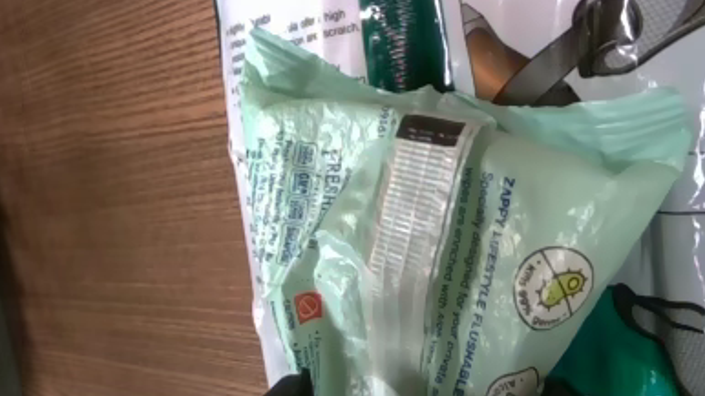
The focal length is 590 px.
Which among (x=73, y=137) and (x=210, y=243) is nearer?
(x=210, y=243)

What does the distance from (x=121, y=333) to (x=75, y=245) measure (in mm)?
45

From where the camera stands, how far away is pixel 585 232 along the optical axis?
0.081 meters

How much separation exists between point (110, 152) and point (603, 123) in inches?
7.99

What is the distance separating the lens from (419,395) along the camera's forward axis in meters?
0.091

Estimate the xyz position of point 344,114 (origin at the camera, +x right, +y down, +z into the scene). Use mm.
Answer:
(-1, -14, 100)

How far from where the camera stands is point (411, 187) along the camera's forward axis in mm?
89

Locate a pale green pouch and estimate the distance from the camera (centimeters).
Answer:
(450, 298), 8.8 centimeters

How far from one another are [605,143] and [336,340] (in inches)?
2.16

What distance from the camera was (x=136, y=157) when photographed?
22.9 cm

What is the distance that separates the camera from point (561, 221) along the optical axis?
0.268 feet

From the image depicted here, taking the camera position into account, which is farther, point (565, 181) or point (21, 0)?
point (21, 0)

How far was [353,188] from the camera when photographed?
96 millimetres

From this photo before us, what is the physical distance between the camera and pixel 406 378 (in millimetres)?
91

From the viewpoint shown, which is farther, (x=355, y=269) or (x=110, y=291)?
(x=110, y=291)

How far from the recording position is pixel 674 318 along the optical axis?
90 mm

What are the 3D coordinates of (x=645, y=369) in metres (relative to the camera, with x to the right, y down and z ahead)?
(0.050, 0.030, 0.097)

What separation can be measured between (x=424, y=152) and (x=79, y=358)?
0.862 ft
